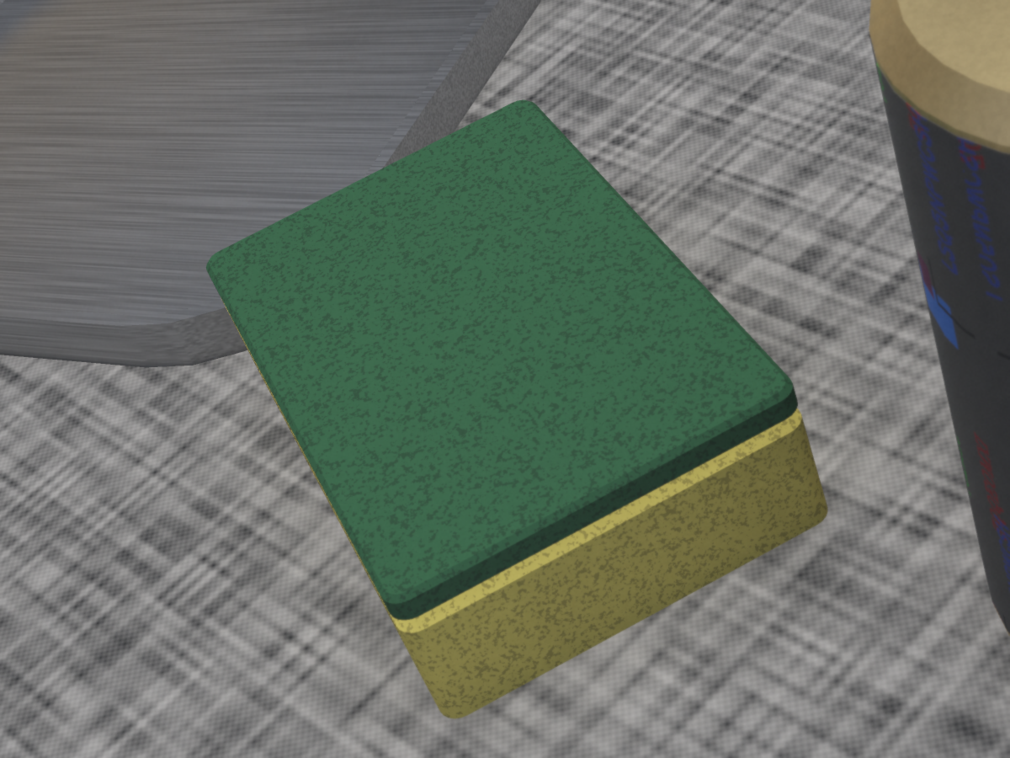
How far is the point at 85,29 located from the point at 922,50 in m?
0.356

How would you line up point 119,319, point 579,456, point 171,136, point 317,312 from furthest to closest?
point 171,136
point 119,319
point 317,312
point 579,456

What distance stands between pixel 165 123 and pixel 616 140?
4.89 inches

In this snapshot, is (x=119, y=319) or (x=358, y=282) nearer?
(x=358, y=282)

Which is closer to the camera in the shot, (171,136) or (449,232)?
(449,232)

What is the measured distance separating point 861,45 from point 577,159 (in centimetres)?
9.1

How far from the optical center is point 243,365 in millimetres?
412

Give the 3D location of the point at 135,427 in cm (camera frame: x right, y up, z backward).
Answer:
(-7.6, -1.0, -40.8)

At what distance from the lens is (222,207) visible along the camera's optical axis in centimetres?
45.4

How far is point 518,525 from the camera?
0.306 meters

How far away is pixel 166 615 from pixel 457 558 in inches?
3.22

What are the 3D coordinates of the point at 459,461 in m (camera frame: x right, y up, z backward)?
(-0.007, -0.013, -0.321)

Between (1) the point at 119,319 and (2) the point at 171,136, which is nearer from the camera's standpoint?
(1) the point at 119,319

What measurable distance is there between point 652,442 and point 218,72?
0.231 m

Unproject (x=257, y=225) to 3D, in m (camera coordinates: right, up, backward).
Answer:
(-0.056, 0.035, -0.444)

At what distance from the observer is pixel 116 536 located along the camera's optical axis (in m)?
0.384

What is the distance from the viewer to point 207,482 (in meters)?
0.387

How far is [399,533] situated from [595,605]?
1.34 inches

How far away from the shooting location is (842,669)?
1.008 feet

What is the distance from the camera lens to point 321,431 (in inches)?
13.27

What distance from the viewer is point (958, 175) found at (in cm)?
22.9

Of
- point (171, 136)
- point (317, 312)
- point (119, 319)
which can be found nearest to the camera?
point (317, 312)

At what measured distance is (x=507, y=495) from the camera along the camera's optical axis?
1.022 feet
